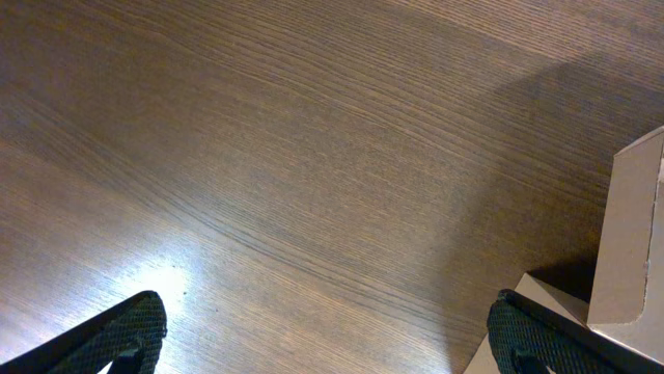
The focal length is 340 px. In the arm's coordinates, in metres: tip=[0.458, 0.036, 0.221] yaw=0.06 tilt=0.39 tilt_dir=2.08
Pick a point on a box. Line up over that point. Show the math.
Box: pixel (626, 316)
Where the gripper would land: (374, 198)
Gap right in the picture ≈ 0.147 m
Gap up in the picture ≈ -0.045 m
Picture right, in the arm's axes = (cos(yaw), sin(yaw)) = (cos(0.06), sin(0.06)) = (0.998, 0.060)
Picture up, in the arm's axes = (-sin(yaw), cos(yaw)) = (-0.060, 0.998)
Move = gap right · picture right + gap up · picture up = 0.147 · (0.998, 0.060) + (-0.045) · (-0.060, 0.998) = (0.149, -0.036) m
Target = tip + move = (0.458, 0.036) + (0.149, -0.036) = (0.607, 0.000) m
Length of the move = √(0.149² + (-0.036)²) = 0.153 m
Lined up already (within 0.02 m)? 0.153 ≥ 0.02, so no
